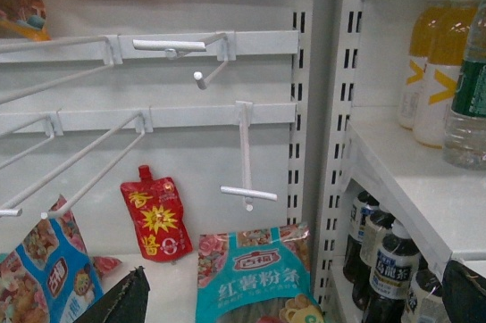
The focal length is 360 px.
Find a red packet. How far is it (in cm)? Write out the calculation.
Location: (152, 200)
Endpoints: (141, 166), (171, 260)
Apparent size = sqrt((171 - 141)^2 + (260 - 166)^2) = 99 px
Actual size: about 17.5 cm
Distance = focal length * actual size / apparent size = 360 * 17.5 / 99 = 63.6 cm
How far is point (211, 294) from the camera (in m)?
0.55
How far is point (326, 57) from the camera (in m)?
0.56
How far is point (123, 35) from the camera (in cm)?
46.1
